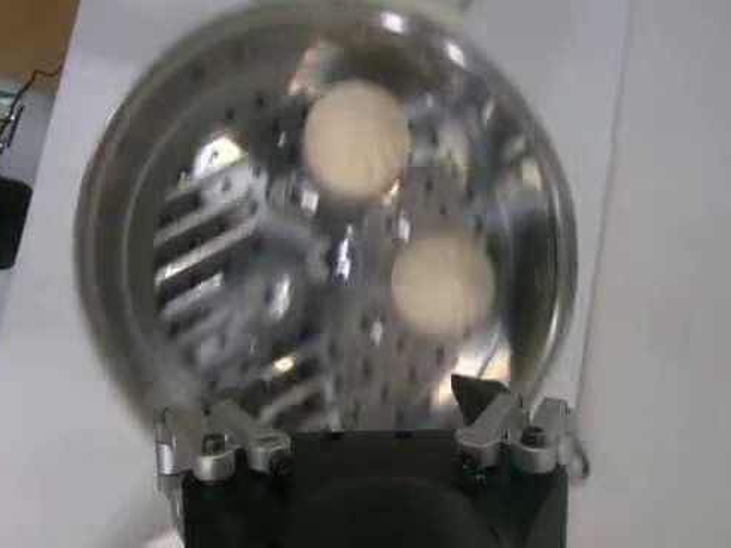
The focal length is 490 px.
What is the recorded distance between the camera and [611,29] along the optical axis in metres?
0.592

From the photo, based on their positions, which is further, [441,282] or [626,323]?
[626,323]

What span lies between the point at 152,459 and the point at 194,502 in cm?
37.3

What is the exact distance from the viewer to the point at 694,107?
0.593m

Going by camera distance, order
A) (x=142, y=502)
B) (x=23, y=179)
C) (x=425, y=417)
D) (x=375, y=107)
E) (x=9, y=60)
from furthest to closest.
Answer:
(x=9, y=60)
(x=23, y=179)
(x=142, y=502)
(x=425, y=417)
(x=375, y=107)

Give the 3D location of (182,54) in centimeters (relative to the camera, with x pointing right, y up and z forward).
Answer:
(-10.6, 12.7, 28.0)

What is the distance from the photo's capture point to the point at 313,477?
0.477 ft

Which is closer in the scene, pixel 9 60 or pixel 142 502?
pixel 142 502

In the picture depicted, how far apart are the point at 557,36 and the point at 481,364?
1.415 ft

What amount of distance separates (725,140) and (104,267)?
0.676m

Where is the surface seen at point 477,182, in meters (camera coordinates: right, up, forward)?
(0.082, 0.068, 0.367)

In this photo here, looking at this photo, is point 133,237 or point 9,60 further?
point 9,60

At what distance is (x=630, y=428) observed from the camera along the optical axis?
532 mm

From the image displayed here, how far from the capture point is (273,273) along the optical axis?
0.346 meters

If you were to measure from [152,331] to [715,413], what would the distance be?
0.589 meters

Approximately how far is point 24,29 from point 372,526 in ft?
4.741

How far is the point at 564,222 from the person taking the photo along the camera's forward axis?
307 millimetres

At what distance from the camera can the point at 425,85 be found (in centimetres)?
35.0

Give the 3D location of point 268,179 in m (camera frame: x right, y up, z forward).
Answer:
(-0.070, 0.068, 0.352)

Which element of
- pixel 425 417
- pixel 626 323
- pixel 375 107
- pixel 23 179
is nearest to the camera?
pixel 375 107

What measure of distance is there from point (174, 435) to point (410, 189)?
0.259 meters

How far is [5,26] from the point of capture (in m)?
1.122

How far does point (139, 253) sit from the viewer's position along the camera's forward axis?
326 mm
